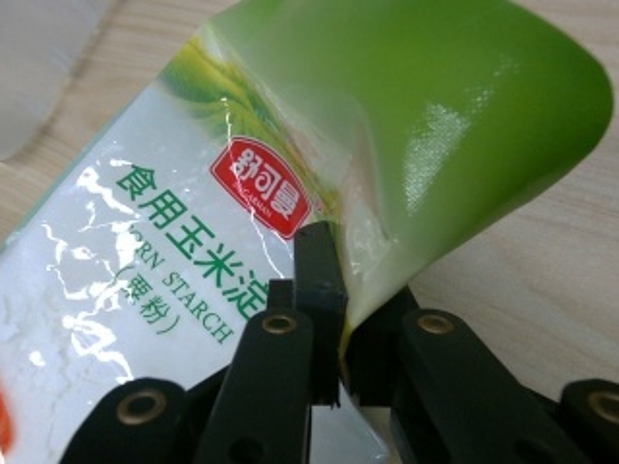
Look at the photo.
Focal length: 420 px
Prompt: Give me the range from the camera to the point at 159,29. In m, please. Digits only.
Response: 0.194

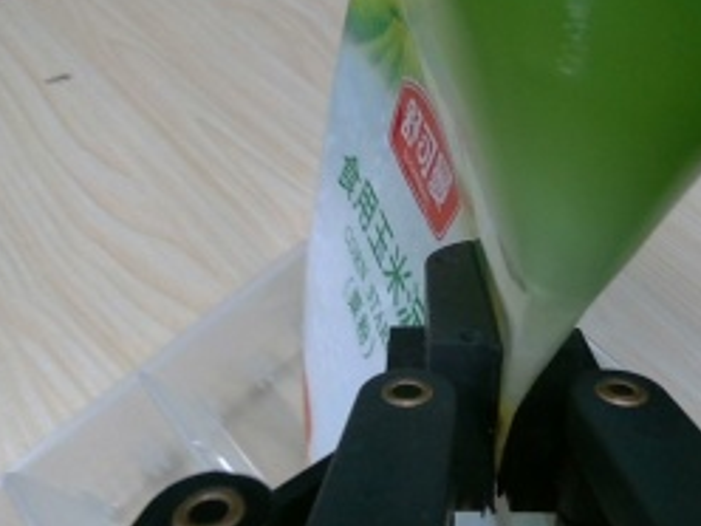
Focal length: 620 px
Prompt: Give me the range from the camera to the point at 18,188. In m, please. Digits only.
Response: 0.342

